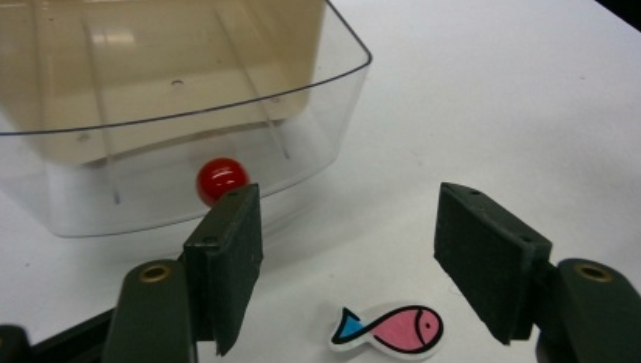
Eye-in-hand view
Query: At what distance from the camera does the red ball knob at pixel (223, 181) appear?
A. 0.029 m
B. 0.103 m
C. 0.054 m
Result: B
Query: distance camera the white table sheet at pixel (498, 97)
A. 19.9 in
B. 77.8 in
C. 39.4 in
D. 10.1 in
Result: D
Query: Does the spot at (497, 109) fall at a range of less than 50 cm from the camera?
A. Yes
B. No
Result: A
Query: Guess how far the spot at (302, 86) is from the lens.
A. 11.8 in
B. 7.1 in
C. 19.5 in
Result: B
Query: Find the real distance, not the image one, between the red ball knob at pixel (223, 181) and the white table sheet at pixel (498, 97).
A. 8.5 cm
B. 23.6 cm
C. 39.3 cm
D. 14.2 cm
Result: B
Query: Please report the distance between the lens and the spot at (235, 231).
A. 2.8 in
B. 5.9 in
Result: A
